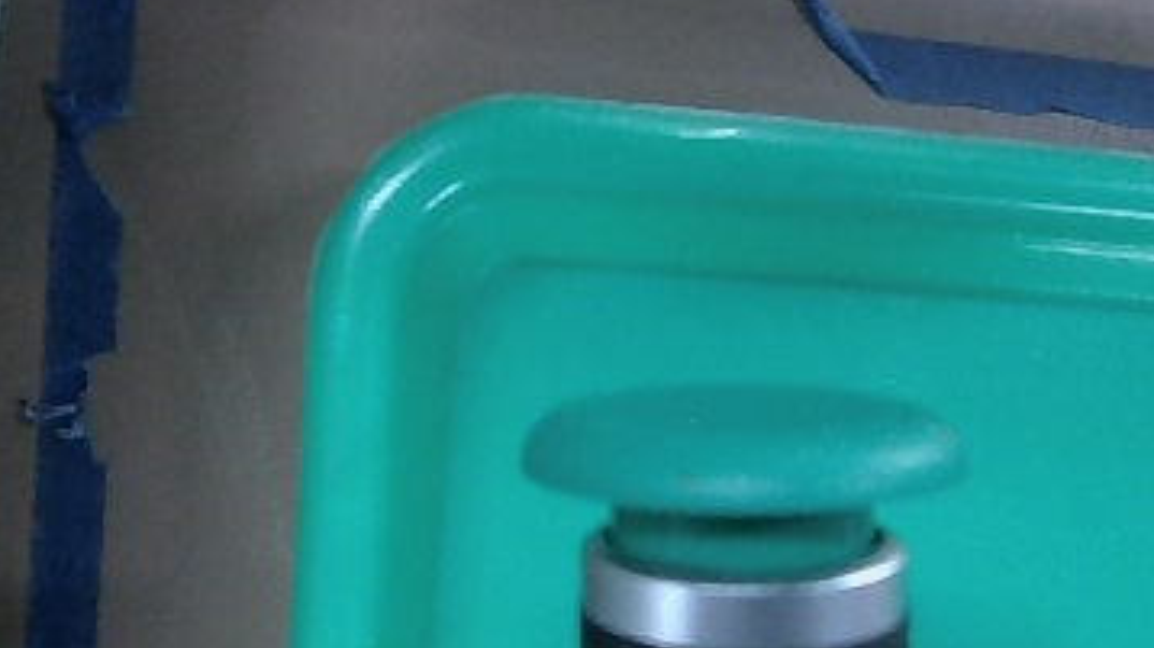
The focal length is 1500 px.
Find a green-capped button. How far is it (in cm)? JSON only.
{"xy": [723, 481], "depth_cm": 12.8}
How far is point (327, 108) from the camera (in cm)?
22.2
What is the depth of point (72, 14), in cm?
21.5
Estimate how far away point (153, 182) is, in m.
0.219
